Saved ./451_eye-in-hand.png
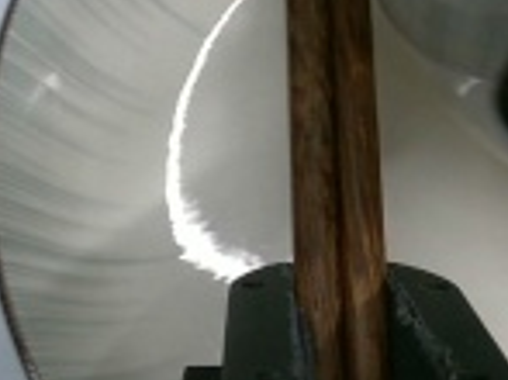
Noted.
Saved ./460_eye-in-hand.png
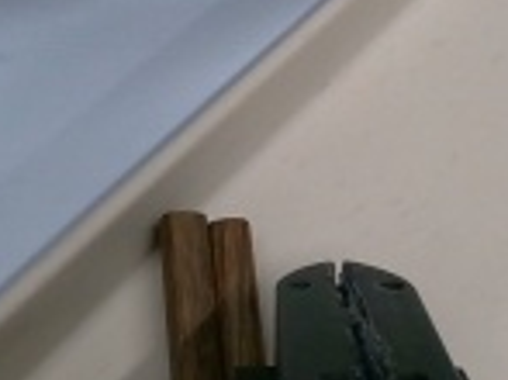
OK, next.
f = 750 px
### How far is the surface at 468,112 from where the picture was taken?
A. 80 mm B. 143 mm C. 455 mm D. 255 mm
B. 143 mm

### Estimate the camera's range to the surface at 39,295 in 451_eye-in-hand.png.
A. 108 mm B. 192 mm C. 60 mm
A. 108 mm

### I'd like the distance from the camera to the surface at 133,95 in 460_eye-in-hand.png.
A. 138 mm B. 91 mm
A. 138 mm

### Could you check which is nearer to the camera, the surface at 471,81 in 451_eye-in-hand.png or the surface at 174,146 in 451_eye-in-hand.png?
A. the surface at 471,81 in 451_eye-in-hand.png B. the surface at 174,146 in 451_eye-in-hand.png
A. the surface at 471,81 in 451_eye-in-hand.png

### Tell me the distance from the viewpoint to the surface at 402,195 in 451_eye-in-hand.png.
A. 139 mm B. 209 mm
A. 139 mm

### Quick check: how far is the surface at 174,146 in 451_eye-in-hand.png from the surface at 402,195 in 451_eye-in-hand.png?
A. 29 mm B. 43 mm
B. 43 mm

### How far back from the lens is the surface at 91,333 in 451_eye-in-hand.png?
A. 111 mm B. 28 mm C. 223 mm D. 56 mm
A. 111 mm

